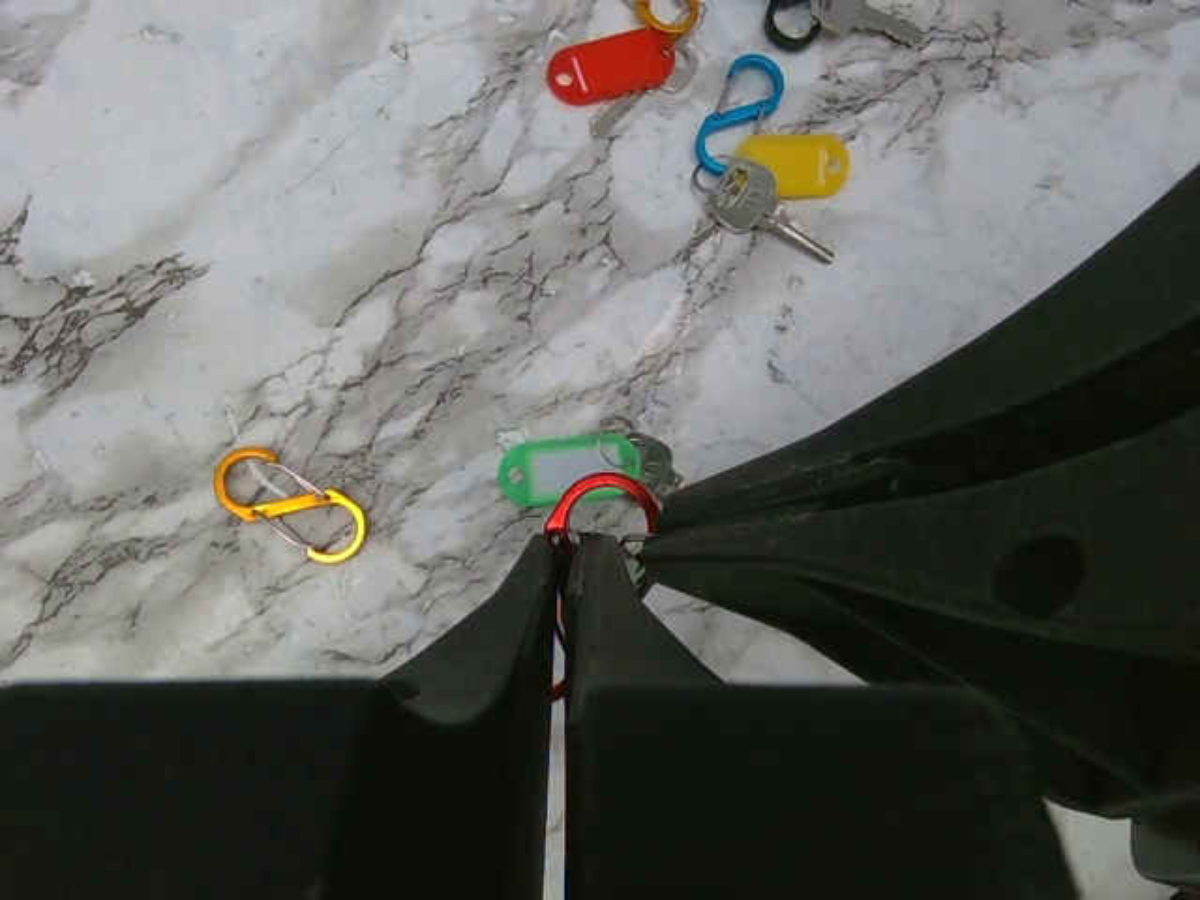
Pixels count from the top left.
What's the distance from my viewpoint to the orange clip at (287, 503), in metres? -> 0.233 metres
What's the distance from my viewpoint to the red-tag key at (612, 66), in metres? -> 0.269 metres
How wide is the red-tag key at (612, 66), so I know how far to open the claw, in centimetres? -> 2.2 centimetres
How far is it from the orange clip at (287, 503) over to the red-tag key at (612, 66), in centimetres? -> 19.3 centimetres
